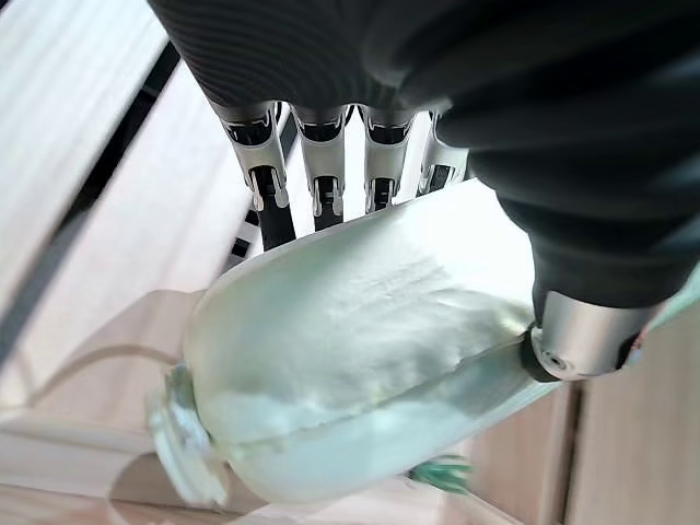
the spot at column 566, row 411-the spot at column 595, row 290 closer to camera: the spot at column 595, row 290
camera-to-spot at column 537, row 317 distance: 3.2 in
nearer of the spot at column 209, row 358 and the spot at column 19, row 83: the spot at column 209, row 358
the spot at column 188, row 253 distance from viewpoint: 7.2 in
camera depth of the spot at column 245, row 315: 3.7 in
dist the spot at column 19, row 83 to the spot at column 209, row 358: 6.9 in
